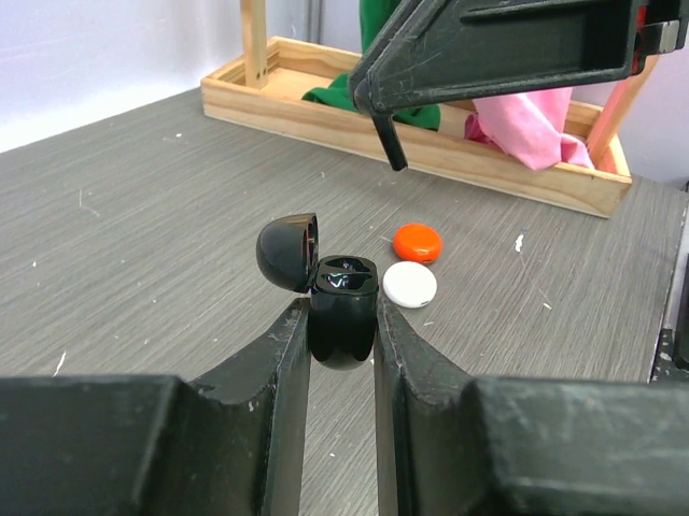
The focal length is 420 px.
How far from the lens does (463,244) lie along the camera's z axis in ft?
1.505

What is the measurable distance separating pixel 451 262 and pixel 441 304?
0.201 ft

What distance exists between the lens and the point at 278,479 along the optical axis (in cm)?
7.6

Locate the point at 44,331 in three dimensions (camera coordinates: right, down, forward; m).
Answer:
(-0.238, 0.057, 0.332)

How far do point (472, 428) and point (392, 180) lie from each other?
0.510 metres

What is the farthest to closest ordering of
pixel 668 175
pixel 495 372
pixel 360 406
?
pixel 668 175, pixel 495 372, pixel 360 406

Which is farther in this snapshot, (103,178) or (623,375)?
(103,178)

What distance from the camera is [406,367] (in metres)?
0.086

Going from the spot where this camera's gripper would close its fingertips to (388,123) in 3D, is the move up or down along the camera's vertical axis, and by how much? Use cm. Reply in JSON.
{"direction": "up", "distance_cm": 6.1}

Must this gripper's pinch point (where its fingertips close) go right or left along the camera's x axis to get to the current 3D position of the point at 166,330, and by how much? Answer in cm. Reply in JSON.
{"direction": "left", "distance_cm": 14.4}

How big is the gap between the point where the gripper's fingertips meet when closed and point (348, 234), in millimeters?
305

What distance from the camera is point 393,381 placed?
0.080 m

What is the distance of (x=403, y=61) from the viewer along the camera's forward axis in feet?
0.414

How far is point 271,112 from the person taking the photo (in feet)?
1.884

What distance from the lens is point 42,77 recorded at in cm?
52.7

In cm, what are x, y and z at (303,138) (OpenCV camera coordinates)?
(-5.8, -16.9, 58.5)

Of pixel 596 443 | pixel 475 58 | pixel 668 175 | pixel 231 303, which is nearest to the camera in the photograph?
pixel 596 443

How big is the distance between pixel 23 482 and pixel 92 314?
0.371 meters

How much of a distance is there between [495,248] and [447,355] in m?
0.160

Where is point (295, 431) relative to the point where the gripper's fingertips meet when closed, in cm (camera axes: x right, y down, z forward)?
(-1.0, 2.4, -4.9)

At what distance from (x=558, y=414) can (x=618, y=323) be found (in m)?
0.439

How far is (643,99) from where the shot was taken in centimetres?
61.1

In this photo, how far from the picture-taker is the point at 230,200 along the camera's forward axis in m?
0.476

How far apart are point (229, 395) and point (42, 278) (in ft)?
1.285

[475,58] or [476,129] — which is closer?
[475,58]

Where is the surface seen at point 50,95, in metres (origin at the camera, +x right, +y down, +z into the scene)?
(-0.382, -0.214, 0.541)

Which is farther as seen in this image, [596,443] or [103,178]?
[103,178]
